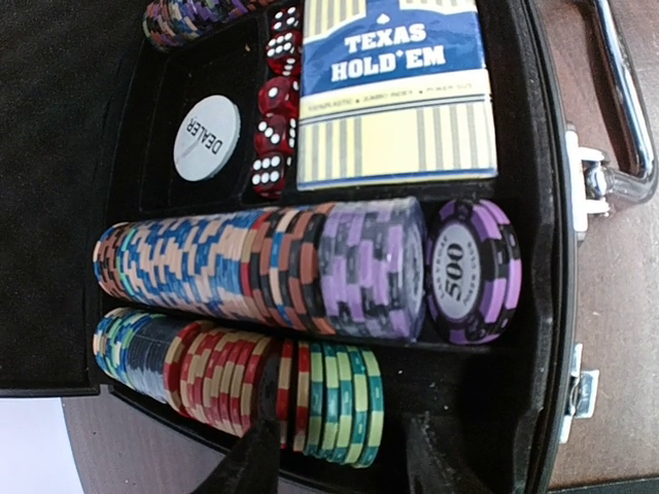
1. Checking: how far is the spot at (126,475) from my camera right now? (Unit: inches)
7.9in
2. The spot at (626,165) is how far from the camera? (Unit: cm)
8.9cm
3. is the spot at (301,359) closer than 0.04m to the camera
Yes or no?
No
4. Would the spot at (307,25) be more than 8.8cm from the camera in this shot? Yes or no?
Yes
